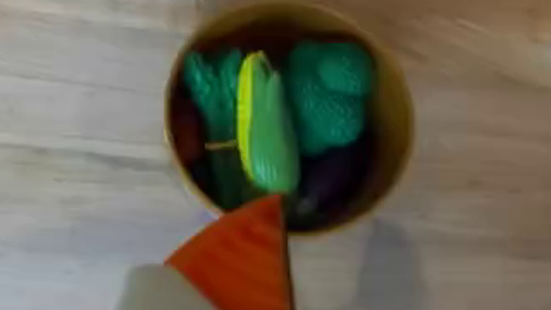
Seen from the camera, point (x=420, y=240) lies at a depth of forty-four centimetres.
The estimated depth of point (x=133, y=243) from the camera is forty-one centimetres.
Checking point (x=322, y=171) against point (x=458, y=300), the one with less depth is point (x=322, y=171).
